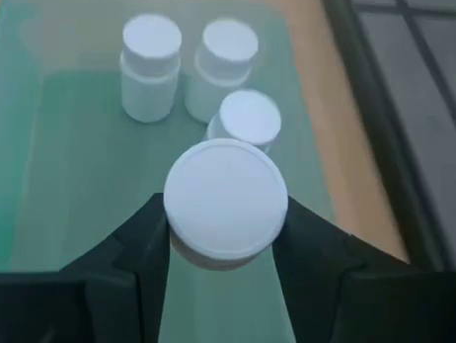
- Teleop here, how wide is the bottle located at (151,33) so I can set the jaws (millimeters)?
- Around 36 millimeters, I'd say.
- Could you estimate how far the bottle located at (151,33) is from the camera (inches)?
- Somewhere near 7.0 inches.
